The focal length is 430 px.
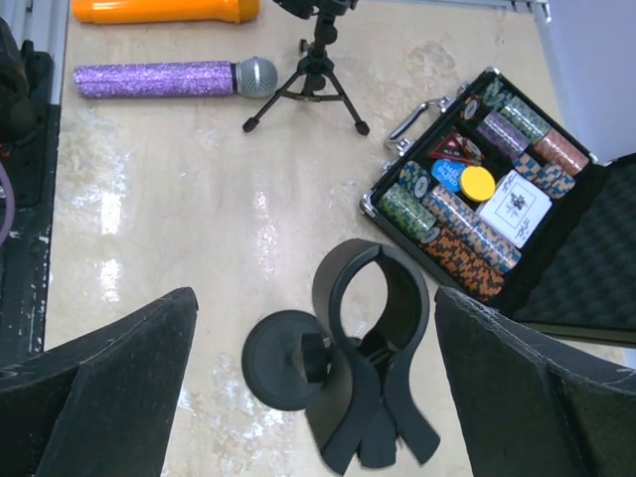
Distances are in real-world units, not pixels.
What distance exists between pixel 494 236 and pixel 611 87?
0.31 metres

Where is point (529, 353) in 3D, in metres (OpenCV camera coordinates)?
(0.043, 0.023, 0.087)

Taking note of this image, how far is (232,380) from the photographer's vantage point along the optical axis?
47.1 centimetres

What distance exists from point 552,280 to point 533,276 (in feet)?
0.07

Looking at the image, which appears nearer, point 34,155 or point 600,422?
point 600,422

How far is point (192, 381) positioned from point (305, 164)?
29.4 cm

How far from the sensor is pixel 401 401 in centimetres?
18.2

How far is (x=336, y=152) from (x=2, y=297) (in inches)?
16.42

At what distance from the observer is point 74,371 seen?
0.08m

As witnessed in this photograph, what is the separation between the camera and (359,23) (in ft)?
2.10

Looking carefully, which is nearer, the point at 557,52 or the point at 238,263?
the point at 238,263

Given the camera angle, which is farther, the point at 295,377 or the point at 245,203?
the point at 245,203

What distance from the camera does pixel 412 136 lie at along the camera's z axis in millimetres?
598

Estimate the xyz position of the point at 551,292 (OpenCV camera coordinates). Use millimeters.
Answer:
(267, 62, 491)

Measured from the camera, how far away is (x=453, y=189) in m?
0.57

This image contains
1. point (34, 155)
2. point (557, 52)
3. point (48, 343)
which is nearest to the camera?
point (48, 343)

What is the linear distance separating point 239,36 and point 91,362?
1.963 ft

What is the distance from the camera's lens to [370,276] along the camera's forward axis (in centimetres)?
53.3

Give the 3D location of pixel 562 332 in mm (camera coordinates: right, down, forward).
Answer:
(243, 93, 424)

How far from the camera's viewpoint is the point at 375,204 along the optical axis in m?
0.53

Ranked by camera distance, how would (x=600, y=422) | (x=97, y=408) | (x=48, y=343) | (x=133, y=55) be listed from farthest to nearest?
(x=133, y=55), (x=48, y=343), (x=97, y=408), (x=600, y=422)

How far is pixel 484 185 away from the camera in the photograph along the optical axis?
57.1cm

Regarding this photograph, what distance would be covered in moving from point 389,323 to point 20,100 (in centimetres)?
45.3
